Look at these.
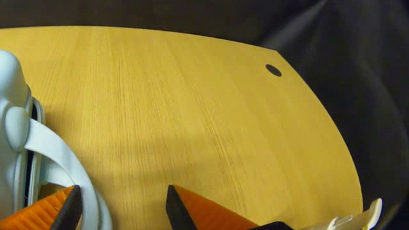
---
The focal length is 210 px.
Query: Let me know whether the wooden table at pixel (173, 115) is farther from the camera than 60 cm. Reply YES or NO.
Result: NO
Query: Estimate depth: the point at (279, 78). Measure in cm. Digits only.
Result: 54.1
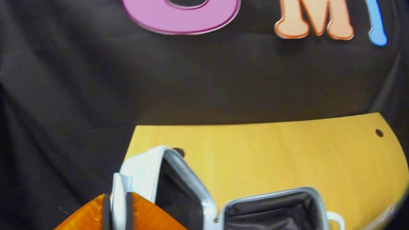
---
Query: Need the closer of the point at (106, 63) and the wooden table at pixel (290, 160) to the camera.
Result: point at (106, 63)
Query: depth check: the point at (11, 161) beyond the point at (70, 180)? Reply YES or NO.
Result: NO
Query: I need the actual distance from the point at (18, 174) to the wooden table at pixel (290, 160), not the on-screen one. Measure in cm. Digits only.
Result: 86.7
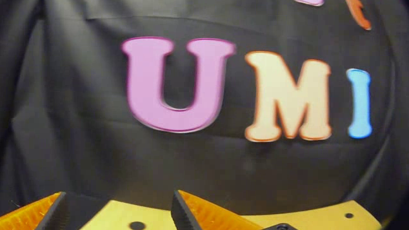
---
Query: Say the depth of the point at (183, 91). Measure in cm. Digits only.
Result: 57.9
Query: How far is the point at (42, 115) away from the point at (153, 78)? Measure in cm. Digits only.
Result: 41.4
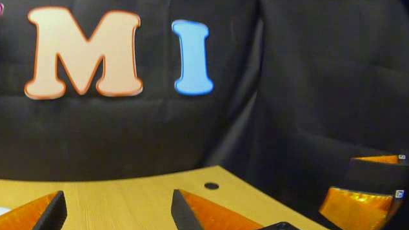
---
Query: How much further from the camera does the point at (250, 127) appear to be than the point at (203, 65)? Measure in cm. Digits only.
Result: 17.5
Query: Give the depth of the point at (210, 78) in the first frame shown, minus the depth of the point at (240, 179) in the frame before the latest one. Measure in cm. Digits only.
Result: -21.8
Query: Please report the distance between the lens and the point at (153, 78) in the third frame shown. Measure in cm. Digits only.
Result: 56.5
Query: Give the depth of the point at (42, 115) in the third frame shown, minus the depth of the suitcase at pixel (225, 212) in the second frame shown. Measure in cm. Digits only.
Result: 17.8
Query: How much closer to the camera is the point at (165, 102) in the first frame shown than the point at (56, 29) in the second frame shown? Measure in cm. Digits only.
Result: 6.2
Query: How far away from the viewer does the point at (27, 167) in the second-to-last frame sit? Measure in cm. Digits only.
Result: 50.5
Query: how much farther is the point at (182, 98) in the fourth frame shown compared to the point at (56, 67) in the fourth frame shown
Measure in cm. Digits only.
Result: 27.1
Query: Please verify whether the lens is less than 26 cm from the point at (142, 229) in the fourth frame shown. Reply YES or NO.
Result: NO
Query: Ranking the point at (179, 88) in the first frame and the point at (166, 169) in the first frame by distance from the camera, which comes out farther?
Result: point at (179, 88) in the first frame
